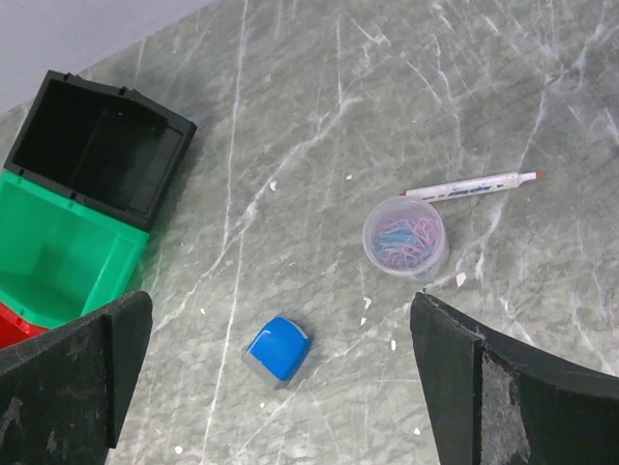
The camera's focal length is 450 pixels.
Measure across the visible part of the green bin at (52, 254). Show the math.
Actual size ≈ 12.1 cm
Edge pixels: (23, 317), (77, 202)
Apparent size = sqrt((77 - 23)^2 + (317 - 202)^2) = 127 px
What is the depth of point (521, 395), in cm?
7.7
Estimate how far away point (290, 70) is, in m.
0.464
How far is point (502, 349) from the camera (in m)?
0.091
